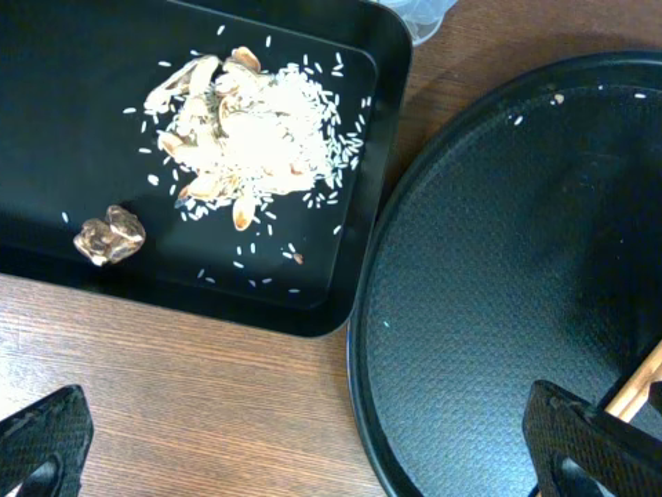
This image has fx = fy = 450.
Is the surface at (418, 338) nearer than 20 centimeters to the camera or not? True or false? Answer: false
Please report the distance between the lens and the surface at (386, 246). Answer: 28.9 centimeters
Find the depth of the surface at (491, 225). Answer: 29.7 centimeters
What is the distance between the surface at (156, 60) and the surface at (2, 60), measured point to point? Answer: 9.0 centimeters
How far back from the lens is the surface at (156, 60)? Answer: 26.4 centimeters
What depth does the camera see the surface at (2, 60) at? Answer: 25.4 centimeters
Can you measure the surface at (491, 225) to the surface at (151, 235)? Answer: 21.7 centimeters
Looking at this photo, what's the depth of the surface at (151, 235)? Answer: 27.0 centimeters
